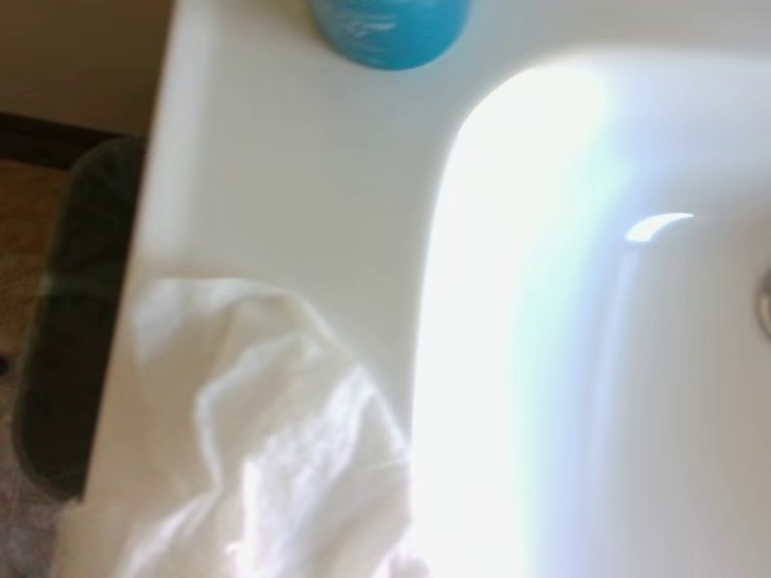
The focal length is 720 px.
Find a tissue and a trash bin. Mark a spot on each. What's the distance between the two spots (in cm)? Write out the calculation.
Tissue: pixel (259, 446), depth: about 25.2 cm
Trash bin: pixel (74, 314), depth: about 75.6 cm
Difference across the image: about 28.9 cm
Depth difference = 75.6 - 25.2 = 50.4 cm
Straight-line distance = sqrt(difference across the image^2 + depth difference^2) = sqrt(28.9^2 + 50.4^2) = 58.1 cm
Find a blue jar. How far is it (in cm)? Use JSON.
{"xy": [388, 25], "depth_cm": 26.4}
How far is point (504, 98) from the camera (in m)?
0.29
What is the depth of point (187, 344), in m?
0.27
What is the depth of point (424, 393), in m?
0.28
